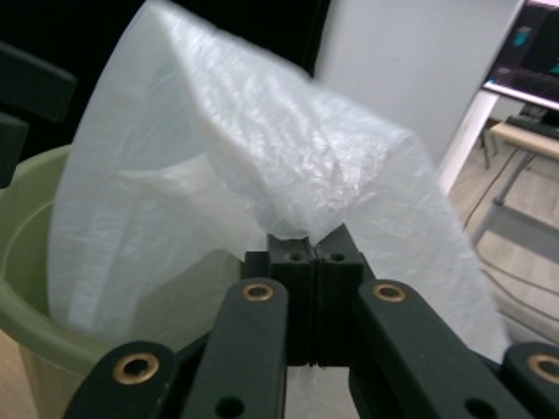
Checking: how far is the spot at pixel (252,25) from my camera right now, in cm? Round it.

137 cm

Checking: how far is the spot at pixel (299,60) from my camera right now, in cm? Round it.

143 cm

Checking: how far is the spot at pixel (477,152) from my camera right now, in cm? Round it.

382 cm

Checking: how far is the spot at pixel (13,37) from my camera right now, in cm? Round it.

87 cm

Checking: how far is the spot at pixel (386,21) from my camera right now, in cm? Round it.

161 cm

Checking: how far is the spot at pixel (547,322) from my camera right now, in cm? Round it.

167 cm

